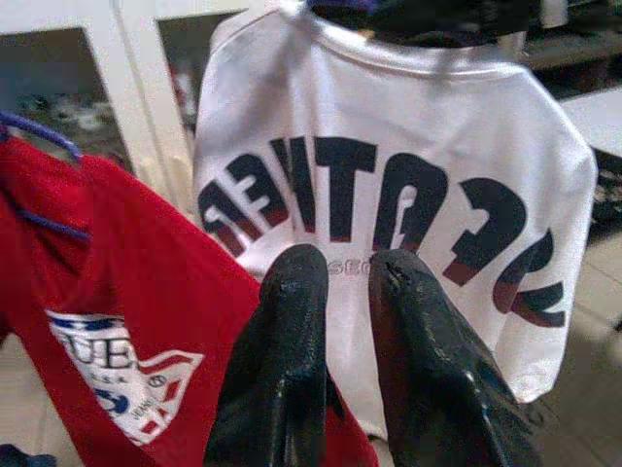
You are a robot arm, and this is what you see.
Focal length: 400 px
**Question:** Out of the point at (406,164) and the point at (42,219), which one is the farther away?
**Answer:** the point at (406,164)

**Question:** does the point at (423,159) sit further than 20 centimeters away from the lens
(yes/no)
**Answer:** yes

**Question:** Not the pixel distance, the real one: how far is the point at (406,164) from the point at (120,91) in centimetres?
**Answer:** ~68.3 centimeters

**Question:** The point at (542,228) is how far from the point at (42,219) in centimetres?
**Answer:** ~41.5 centimeters

**Question:** how far between the point at (423,159) and the point at (389,127)
Use centimetres.
**Answer:** ~4.3 centimeters

**Question:** How far is the point at (389,127) from me, looking through this camera in centimetres?
**Answer:** ~36.6 centimeters

**Question:** Okay, how far behind the point at (399,49) does the point at (120,91) sit in centimetres?
**Answer:** ~48.3 centimeters

**Question:** How far does the camera sit from the point at (542,228) in centimetres?
**Answer:** ~36.1 centimeters

